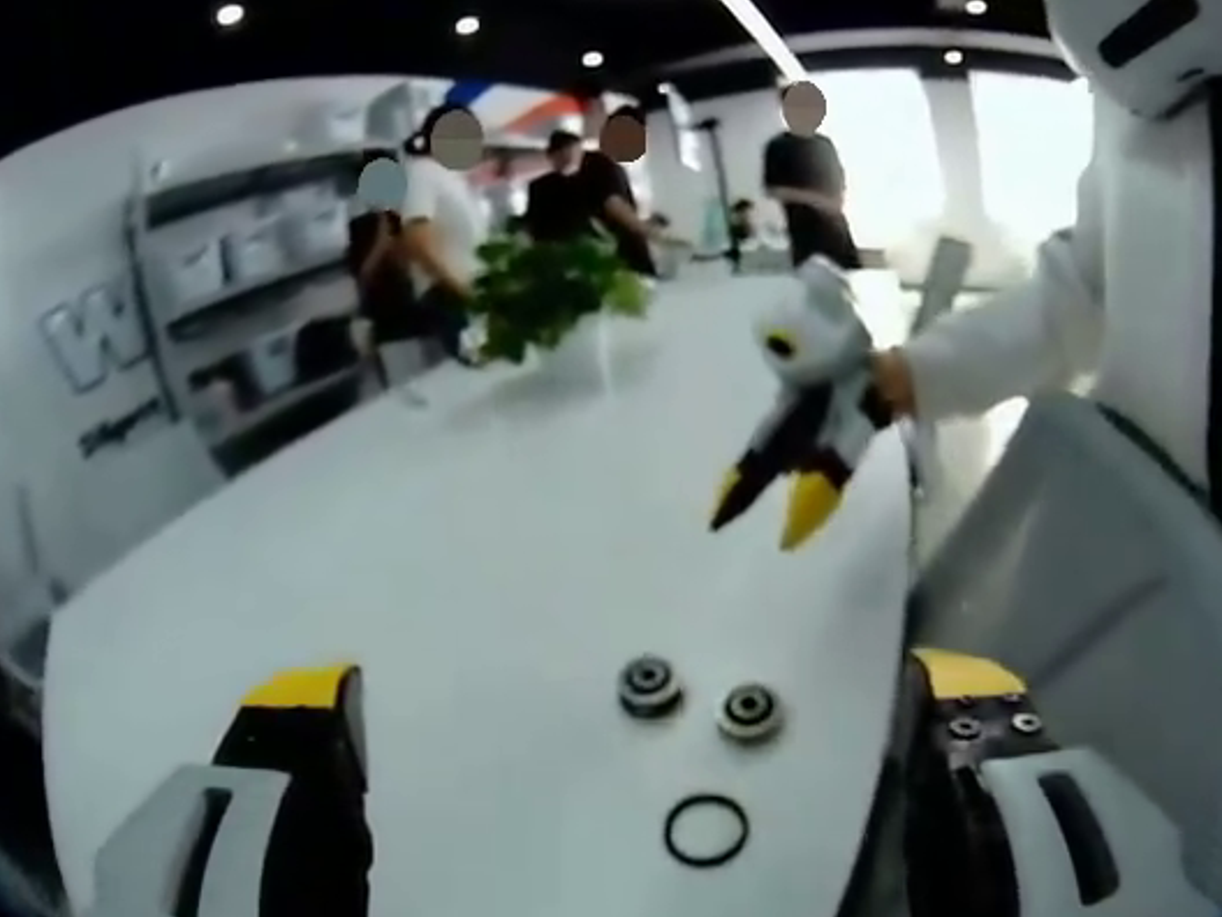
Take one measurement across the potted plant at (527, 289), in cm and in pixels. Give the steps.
Actual size ≈ 28.9 cm
Edges: (470, 310), (619, 257)
Size in the image = sqrt((619 - 470)^2 + (310 - 257)^2) = 158 px
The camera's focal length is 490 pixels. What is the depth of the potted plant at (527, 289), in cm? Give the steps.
Depth = focal length * actual size / size in the image = 490 * 28.9 / 158 = 89.6 cm
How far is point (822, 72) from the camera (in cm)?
383.5
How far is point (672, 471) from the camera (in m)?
0.572
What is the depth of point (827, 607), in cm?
33.7
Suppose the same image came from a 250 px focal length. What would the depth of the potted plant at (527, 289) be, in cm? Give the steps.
Depth = focal length * actual size / size in the image = 250 * 28.9 / 158 = 45.7 cm
